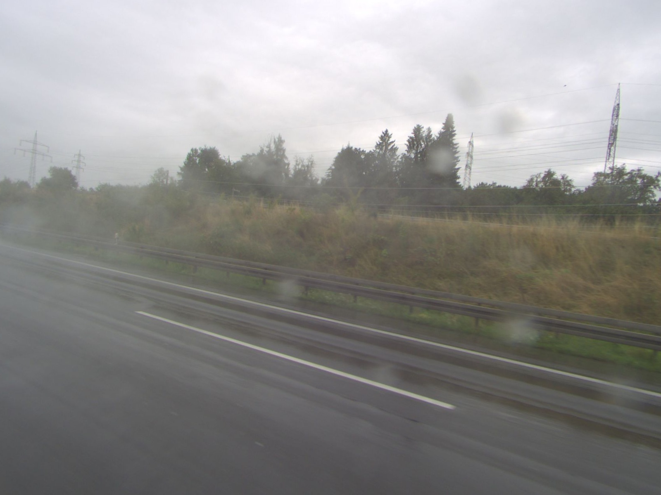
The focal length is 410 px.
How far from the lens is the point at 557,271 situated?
14213 millimetres

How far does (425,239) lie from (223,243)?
1039cm

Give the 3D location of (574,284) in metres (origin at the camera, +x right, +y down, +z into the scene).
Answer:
(8.40, 1.22, 13.86)

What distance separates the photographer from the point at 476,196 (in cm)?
7496

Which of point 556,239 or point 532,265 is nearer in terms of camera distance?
point 532,265

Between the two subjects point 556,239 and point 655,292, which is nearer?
point 655,292

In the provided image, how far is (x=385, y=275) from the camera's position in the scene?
16954 millimetres

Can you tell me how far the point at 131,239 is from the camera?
68.9 feet

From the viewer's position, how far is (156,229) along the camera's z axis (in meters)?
27.4

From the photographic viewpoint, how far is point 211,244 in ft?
75.5

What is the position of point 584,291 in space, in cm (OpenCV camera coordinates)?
(853, 143, 1354)

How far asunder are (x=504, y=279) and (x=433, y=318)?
5079 mm

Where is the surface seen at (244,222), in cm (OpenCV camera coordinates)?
(-515, -139, 2444)

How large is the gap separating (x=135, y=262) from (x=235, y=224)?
650 cm

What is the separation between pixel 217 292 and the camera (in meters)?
12.1

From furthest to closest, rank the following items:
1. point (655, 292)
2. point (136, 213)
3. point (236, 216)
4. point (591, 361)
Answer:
1. point (136, 213)
2. point (236, 216)
3. point (655, 292)
4. point (591, 361)

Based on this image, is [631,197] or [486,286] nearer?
[486,286]

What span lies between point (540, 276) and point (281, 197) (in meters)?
15.4

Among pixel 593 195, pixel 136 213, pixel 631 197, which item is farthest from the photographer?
pixel 593 195

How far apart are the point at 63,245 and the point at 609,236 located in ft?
90.8

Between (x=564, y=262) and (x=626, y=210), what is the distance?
191 ft

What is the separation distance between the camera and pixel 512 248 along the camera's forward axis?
1728 centimetres

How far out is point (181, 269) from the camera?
17.5 m
